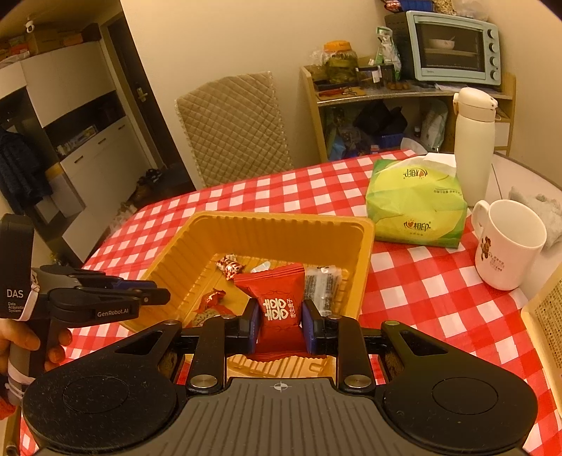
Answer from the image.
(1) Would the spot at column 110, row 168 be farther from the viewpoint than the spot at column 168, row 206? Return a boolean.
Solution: True
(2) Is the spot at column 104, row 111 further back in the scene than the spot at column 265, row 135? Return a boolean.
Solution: True
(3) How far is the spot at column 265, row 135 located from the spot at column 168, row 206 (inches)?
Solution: ~24.7 in
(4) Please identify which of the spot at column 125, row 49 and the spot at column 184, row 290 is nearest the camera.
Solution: The spot at column 184, row 290
